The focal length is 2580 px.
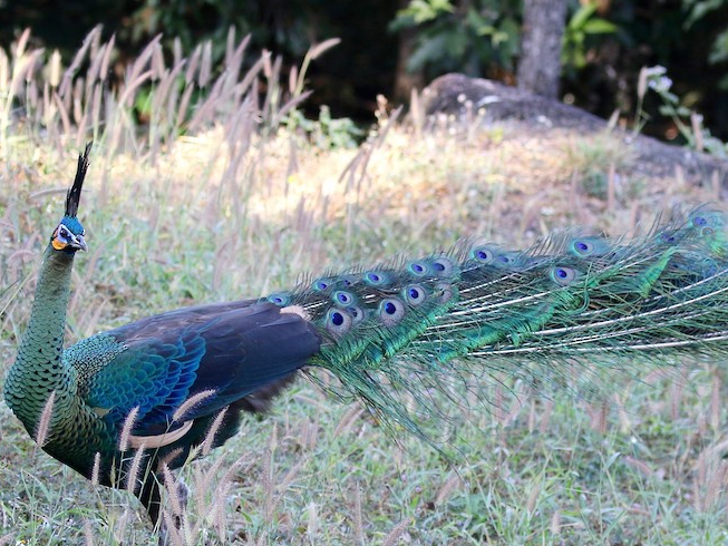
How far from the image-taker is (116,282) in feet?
35.8

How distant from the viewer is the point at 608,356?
8.41m

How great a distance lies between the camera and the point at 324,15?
62.2 feet

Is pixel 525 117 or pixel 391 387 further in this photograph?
pixel 525 117

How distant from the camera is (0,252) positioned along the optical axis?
880 centimetres

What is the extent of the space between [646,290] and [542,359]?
1.37ft

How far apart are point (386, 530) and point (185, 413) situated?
1641 millimetres

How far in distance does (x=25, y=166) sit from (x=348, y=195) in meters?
1.94

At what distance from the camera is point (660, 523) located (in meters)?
9.35

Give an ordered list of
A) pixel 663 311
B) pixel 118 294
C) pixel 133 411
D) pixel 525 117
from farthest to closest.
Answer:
pixel 525 117
pixel 118 294
pixel 663 311
pixel 133 411

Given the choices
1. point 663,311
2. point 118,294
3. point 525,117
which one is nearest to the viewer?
point 663,311

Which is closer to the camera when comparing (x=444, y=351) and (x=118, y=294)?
(x=444, y=351)

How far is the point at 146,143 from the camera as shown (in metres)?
13.7

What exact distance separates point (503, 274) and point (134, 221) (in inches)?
145

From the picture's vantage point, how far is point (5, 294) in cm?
955

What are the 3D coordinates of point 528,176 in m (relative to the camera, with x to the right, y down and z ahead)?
(0.91, -0.53, 14.28)

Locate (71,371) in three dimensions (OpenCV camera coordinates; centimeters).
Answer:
(-82, 28, 729)

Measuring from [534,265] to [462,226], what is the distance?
4832 millimetres

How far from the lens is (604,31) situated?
1799cm

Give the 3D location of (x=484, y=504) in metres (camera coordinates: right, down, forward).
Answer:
(0.44, 0.84, 9.38)

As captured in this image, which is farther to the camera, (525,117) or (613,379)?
(525,117)

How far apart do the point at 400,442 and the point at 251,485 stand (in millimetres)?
938

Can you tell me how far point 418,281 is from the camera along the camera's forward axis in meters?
8.14
